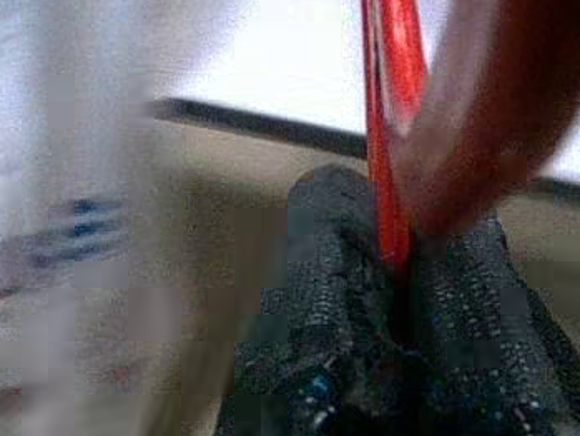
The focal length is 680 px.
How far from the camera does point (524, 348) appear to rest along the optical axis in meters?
0.060

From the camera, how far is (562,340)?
0.211 ft

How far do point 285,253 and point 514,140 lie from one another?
0.027 meters

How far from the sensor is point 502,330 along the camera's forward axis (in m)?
0.061

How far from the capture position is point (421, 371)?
0.063 meters

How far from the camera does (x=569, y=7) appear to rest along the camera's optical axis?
0.190 ft

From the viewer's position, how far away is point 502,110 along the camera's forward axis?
0.067 metres

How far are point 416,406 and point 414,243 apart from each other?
0.057 feet

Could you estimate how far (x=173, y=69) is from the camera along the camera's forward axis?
32.3cm

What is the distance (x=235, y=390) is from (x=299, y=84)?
26.8 cm

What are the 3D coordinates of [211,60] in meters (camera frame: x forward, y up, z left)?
(0.330, 0.078, 0.038)

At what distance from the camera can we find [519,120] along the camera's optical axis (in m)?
0.067

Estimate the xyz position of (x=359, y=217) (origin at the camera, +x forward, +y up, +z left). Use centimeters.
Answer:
(7.6, 0.0, -0.8)

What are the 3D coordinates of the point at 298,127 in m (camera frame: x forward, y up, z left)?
(0.302, 0.041, -0.004)

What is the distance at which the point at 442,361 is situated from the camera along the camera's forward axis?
0.199ft
